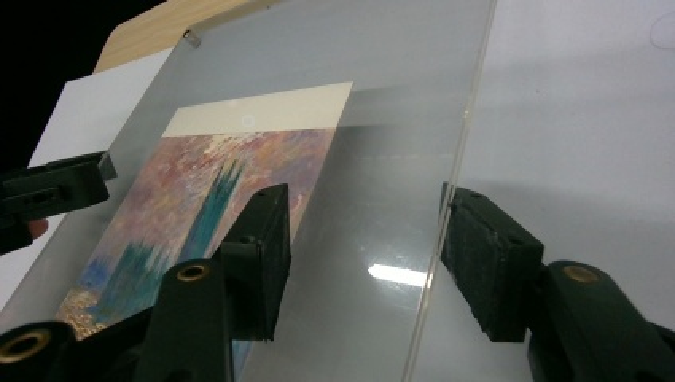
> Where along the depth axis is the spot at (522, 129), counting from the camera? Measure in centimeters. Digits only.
11.7
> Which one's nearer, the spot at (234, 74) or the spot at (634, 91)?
spot at (634, 91)
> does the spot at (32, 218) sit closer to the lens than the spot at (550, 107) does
no
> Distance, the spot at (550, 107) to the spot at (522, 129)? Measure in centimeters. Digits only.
1.1
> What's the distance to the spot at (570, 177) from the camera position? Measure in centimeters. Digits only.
10.5
